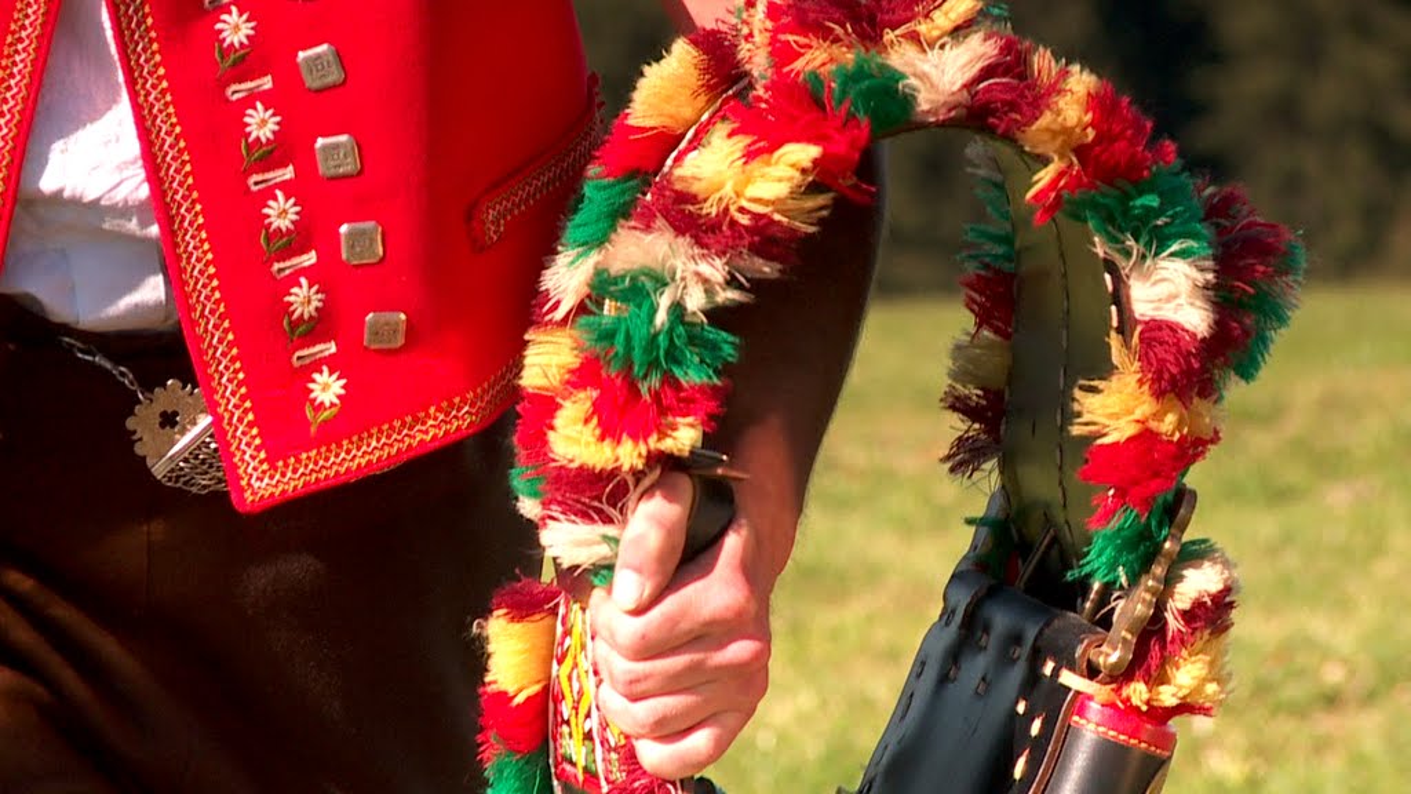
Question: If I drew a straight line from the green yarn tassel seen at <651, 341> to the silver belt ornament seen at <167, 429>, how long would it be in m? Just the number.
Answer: 0.38

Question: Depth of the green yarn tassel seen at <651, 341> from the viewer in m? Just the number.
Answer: 1.71

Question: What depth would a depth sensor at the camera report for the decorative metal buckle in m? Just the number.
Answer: 1.81

